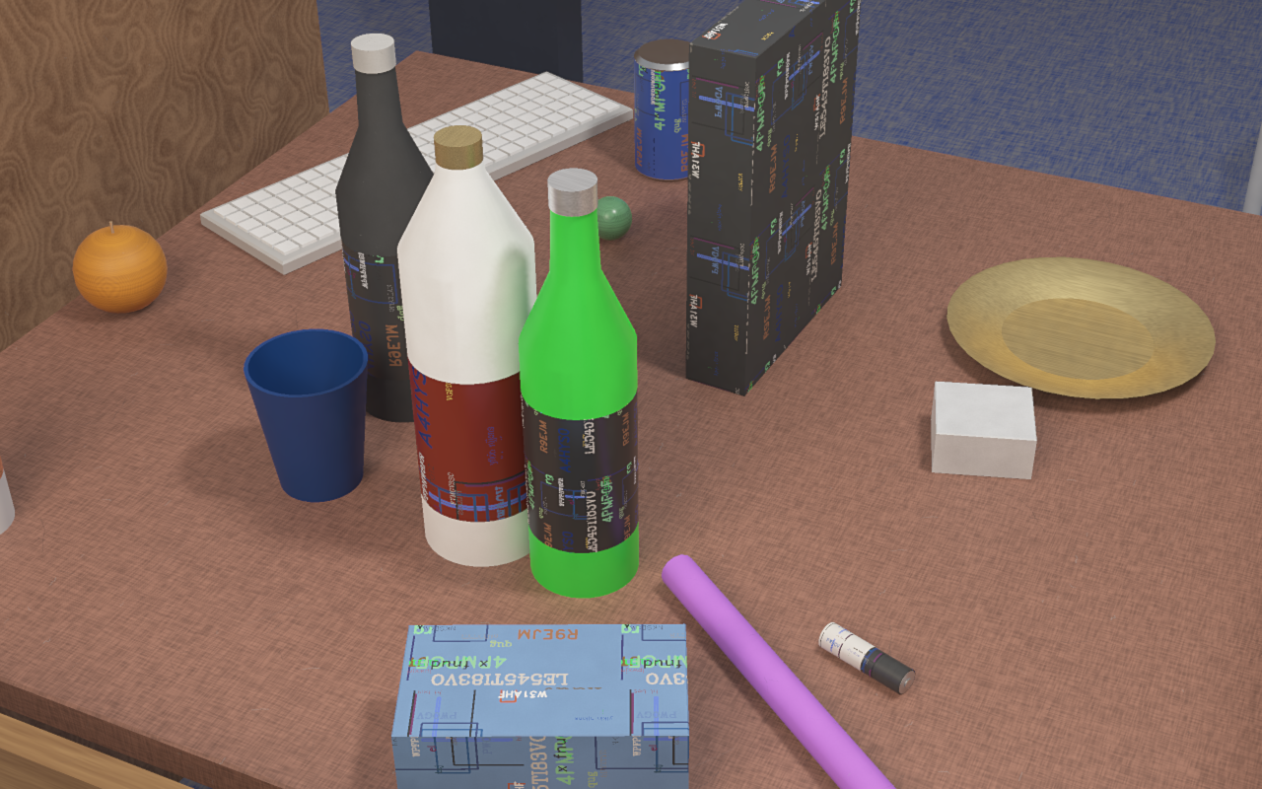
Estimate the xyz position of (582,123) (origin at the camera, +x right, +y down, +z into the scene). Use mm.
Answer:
(-49, -272, 1764)

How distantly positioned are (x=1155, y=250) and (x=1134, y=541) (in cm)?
42.3

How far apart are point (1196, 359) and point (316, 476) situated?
698mm

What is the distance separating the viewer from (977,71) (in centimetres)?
375.8

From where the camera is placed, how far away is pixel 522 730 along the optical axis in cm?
101.1

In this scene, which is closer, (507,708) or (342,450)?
(507,708)

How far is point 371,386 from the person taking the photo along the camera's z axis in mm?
1360

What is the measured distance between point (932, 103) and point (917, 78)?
12.1 cm

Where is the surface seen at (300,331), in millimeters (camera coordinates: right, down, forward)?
(-243, -46, 1289)

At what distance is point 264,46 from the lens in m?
1.921

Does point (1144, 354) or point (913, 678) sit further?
point (1144, 354)

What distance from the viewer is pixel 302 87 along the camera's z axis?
6.578 ft

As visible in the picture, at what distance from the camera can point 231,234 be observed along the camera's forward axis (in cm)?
159.4

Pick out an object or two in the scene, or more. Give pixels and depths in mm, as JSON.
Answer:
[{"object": "bottle", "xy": [580, 409], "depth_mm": 1110}, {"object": "box", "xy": [543, 707], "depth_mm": 1026}]

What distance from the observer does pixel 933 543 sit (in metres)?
1.245

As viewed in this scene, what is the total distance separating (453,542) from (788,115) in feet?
1.325

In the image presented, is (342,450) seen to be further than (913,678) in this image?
Yes

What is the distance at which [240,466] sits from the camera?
1327 millimetres
